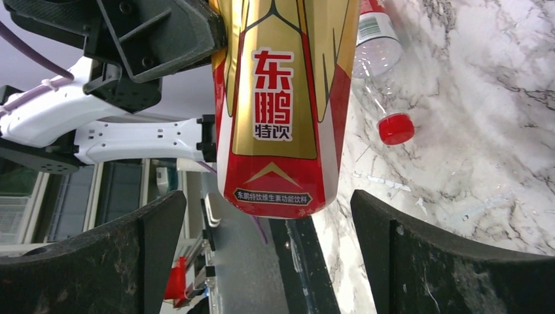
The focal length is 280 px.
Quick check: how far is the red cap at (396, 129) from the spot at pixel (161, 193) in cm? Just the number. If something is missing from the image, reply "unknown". 224.7
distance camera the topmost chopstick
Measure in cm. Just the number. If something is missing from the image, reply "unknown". unknown
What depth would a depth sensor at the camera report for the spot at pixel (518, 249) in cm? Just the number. 21.1
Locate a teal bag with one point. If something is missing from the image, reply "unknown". unknown
